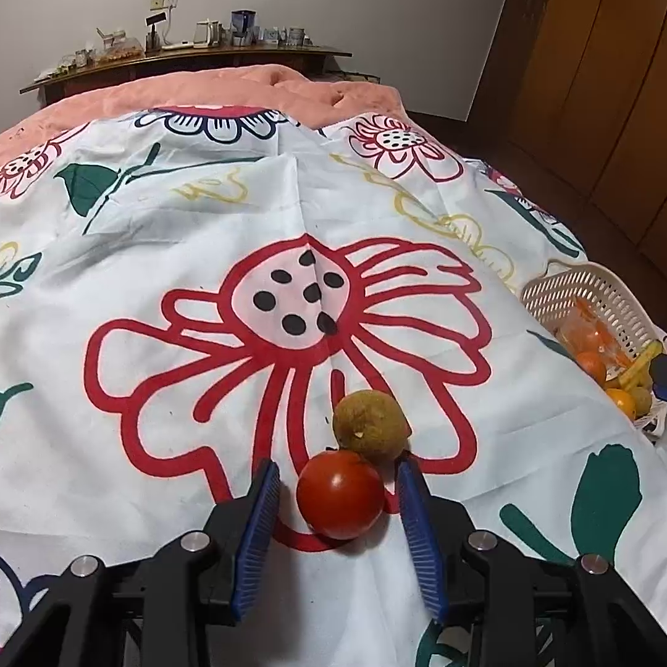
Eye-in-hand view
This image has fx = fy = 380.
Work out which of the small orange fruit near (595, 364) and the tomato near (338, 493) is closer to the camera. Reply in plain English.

Comparing how far the small orange fruit near (595, 364) and the tomato near (338, 493) are from the camera, the nearer is the tomato.

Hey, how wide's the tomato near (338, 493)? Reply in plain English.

The true width of the tomato near (338, 493) is 1.1 inches.

